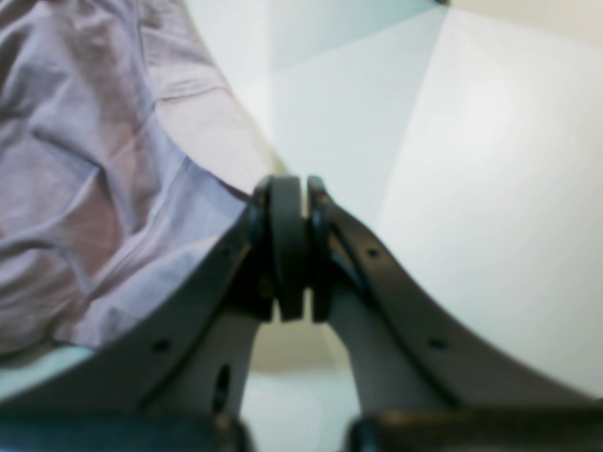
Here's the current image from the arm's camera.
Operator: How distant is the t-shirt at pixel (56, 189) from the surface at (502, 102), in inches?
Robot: Around 14.3 in
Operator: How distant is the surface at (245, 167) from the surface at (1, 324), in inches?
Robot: Around 6.3 in
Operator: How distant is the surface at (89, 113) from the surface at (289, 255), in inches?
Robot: Around 7.7 in
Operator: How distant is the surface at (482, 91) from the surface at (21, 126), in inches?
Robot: Around 14.2 in
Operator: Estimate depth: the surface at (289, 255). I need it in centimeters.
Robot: Around 9.4 cm
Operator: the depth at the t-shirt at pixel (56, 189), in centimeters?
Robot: Around 20.9 cm
